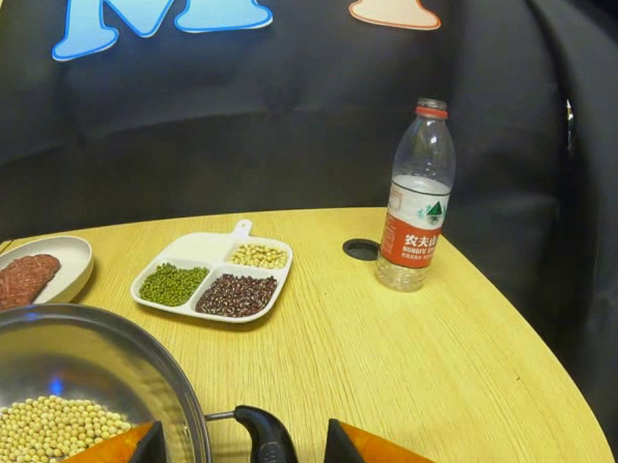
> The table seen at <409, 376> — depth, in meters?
0.247 m, roughly.
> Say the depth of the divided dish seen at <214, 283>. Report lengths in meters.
Approximately 0.340 m.
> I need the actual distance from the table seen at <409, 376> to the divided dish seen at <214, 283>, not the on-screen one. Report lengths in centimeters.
Straight line: 22.3 cm.
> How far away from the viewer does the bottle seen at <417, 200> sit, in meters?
Somewhere near 0.321 m.
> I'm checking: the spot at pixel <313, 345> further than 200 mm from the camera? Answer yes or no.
yes
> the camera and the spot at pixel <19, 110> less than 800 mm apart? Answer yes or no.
yes
